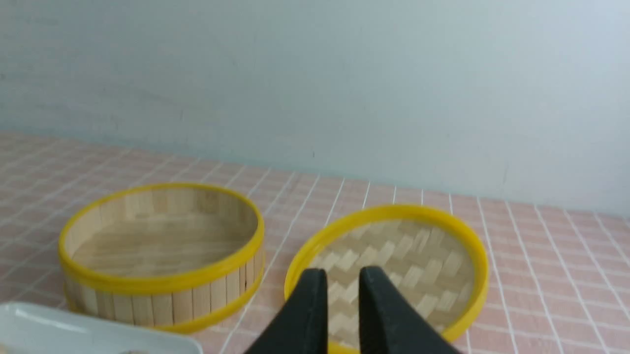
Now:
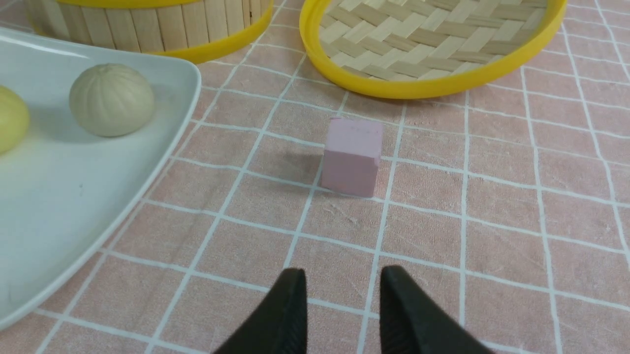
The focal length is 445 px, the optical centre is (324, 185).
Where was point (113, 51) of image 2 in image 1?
[132, 328]
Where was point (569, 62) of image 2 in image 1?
[504, 316]
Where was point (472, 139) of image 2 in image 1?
out of view
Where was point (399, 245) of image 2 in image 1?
out of view
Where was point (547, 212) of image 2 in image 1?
out of view
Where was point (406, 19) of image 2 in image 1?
hidden
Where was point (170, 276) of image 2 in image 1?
out of view
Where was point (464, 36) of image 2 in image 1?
[415, 303]
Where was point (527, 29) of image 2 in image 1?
[462, 301]
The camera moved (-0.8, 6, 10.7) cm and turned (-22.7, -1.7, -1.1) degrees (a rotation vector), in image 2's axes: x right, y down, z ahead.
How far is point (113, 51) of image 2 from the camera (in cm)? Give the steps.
Same point in image 1: (132, 328)
Lens distortion: small
Without the rotation = (132, 328) rotated by (22.7, 1.7, 1.1) degrees = (154, 143)
Parallax in y = 143 - 51 = 92 px
Pixels from centre = 143 - 185 = -42 px
Depth = (focal length × move down - pixels from centre × move ahead) / parallax = (445 × 6 - (-42) × 10.7) / 92 = (2670 - (-449.4)) / 92 = 3119.4 / 92 = 33.9 cm
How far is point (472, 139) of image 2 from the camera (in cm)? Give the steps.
Same point in image 1: out of view, so can't triangulate
Depth by eye ≈ 32.8 cm
